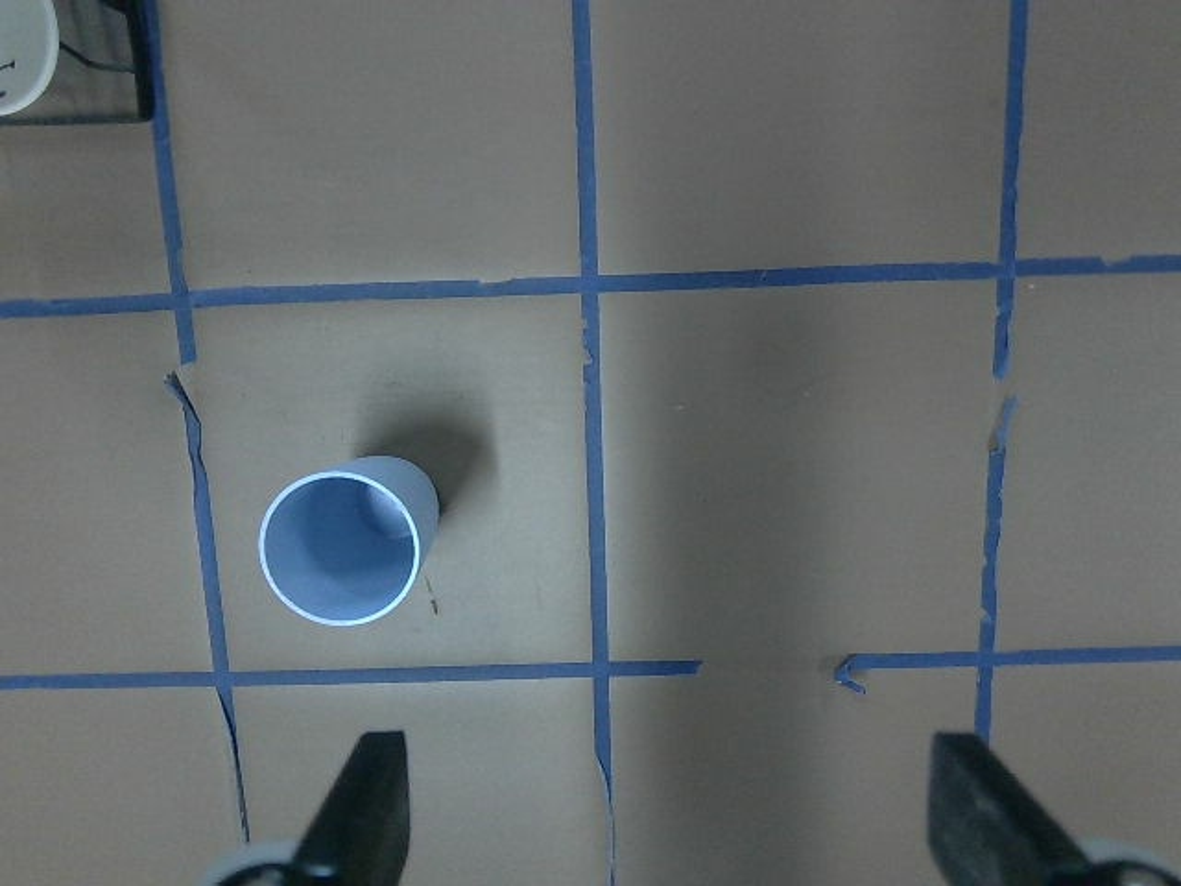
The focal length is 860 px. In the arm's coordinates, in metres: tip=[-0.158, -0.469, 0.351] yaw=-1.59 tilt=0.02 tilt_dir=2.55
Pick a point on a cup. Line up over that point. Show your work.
Cup: at (345, 536)
Spot straight below the gripper: (625, 466)
Offset right in the image ~ -0.166 m
Offset up in the image ~ -0.036 m
Image right, in the arm's axes = (cos(yaw), sin(yaw)) = (cos(-1.59), sin(-1.59)) = (-0.019, -1.000)
Image up, in the arm's axes = (-sin(yaw), cos(yaw)) = (1.000, -0.019)
Move = offset right * image right + offset up * image up = -0.166 * (-0.019, -1.000) + (-0.036) * (1.000, -0.019) = (-0.033, 0.167) m
Goal = tip + move = (-0.158, -0.469) + (-0.033, 0.167) = (-0.191, -0.302) m
Distance to move = sqrt((-0.033)**2 + 0.167**2) = 0.170 m
Already lined up (within 0.02 m)? 0.170 >= 0.02, so no
